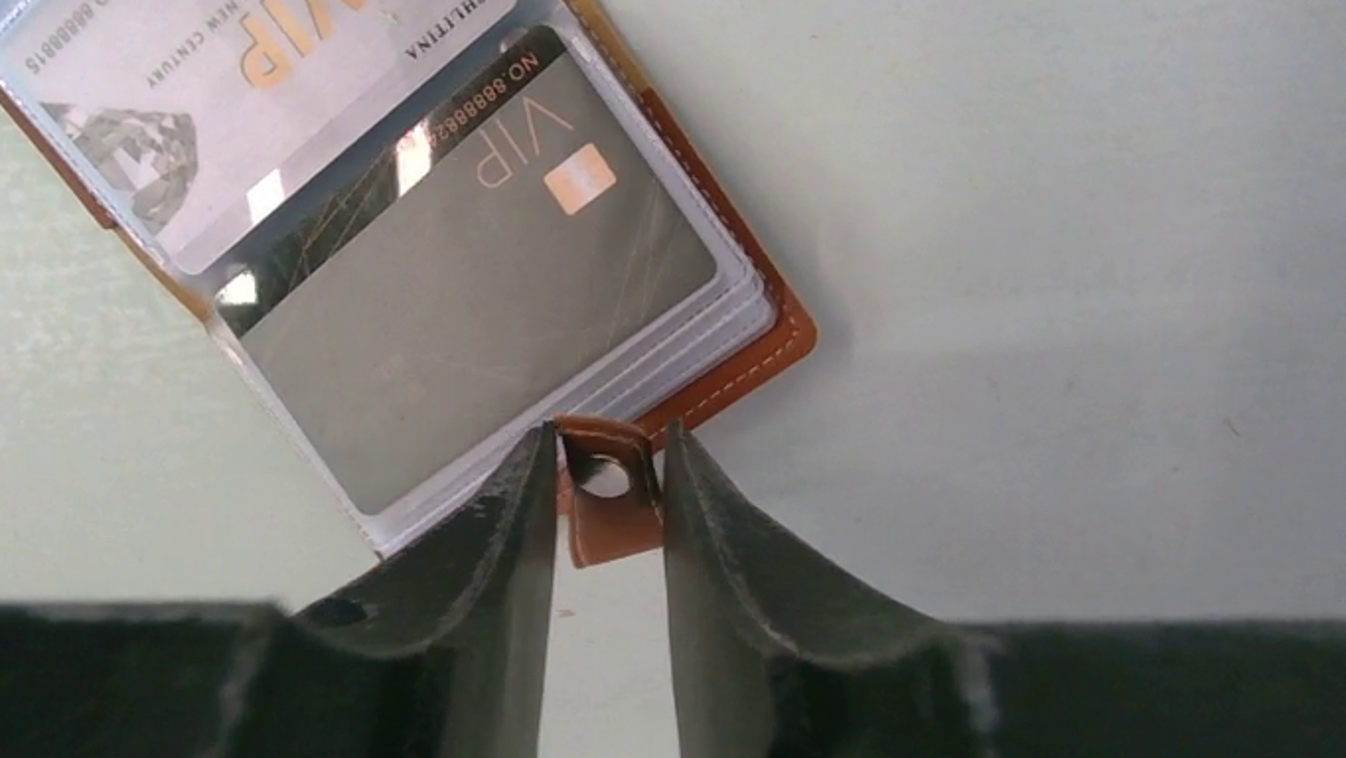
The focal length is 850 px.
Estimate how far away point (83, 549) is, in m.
0.201
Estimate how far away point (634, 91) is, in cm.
15.7
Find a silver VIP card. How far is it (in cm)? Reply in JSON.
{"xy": [263, 2], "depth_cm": 15.0}
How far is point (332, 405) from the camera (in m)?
0.169
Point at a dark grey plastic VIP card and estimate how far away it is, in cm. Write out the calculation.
Pixel: (460, 285)
Opposite edges: (280, 400), (635, 146)
Span in pixels = √((635 - 280)² + (400 - 146)²) = 437 px
True span ≈ 8.6 cm
Depth = focal length · true span / span in pixels = 850 · 8.6 / 437 = 16.7 cm
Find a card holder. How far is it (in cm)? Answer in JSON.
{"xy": [281, 291], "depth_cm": 16.3}
